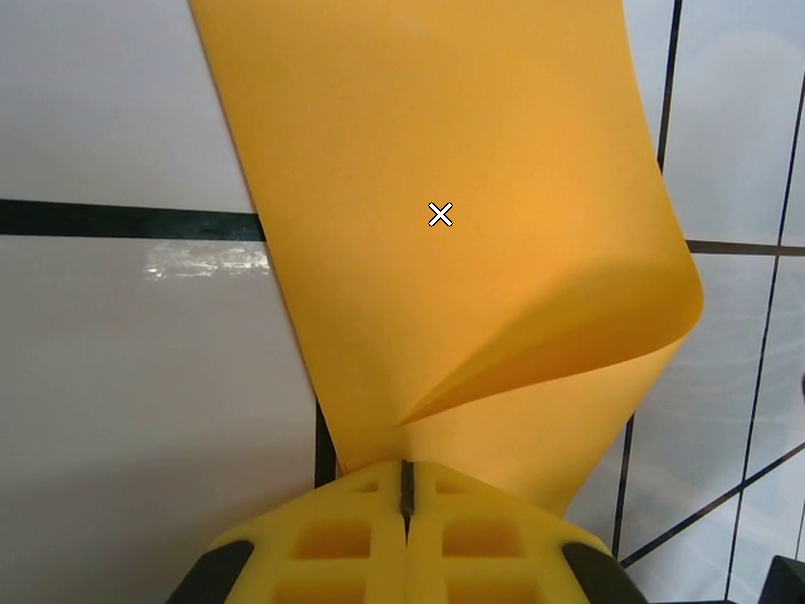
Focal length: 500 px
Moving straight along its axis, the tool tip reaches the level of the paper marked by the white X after 0.9 inches.
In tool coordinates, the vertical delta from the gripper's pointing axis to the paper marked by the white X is 1.8 inches up.
